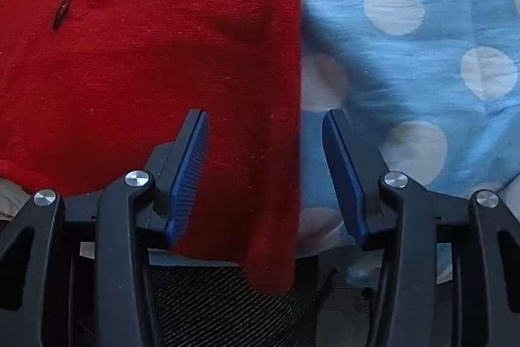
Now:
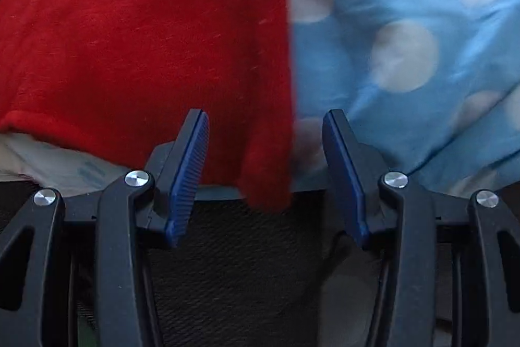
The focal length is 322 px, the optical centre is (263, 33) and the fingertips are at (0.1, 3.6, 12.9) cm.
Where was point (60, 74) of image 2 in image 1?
[52, 135]
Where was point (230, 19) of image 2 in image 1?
[237, 102]
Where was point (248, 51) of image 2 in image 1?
[256, 140]
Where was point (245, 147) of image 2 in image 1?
[251, 234]
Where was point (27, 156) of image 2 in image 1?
[18, 201]
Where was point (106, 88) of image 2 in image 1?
[103, 160]
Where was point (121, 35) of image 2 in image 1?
[118, 105]
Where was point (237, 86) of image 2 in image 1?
[244, 174]
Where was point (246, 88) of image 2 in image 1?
[254, 178]
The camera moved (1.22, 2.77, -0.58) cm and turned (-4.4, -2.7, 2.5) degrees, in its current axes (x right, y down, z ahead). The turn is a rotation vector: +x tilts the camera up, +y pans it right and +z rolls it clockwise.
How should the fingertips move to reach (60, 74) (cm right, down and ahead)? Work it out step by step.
Match in image 1: (52, 135)
Lens distortion: too large to triangulate
Depth ≈ 17.7 cm
Right of the camera ≈ -13.1 cm
Down from the camera ≈ 2.6 cm
From the fingertips = (right, down, depth) - fingertips = (-13.1, 2.6, 17.7) - (0.1, 3.6, 12.9) = (-13.2, -1.0, 4.8) cm
Between the fingers? no
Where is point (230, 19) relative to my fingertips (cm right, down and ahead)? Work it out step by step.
Match in image 1: (237, 102)
Lens distortion: small
Without the rotation = (237, 102) rotated by (4.4, 2.7, -2.5) degrees = (255, 77)
Shift in y = 77 - 19 = 58 px
Pixels from centre = 77 - 33 = 44 px
Depth = (focal length · move down - pixels from centre · move ahead) / shift = (322 · 2.77 - 44 · (-0.58)) / 58 = (891.94 - (-25.52)) / 58 = 917.46 / 58 = 15.8 cm
Right of the camera = (x - centre x) · depth / focal length = (230 - 263) · 15.8 / 322 = -1.6 cm
Down from the camera = (y - centre y) · depth / focal length = (19 - 33) · 15.8 / 322 = -0.7 cm
From the fingertips = (right, down, depth) - fingertips = (-1.6, -0.7, 15.8) - (0.1, 3.6, 12.9) = (-1.7, -4.3, 2.9) cm
Between the fingers? no
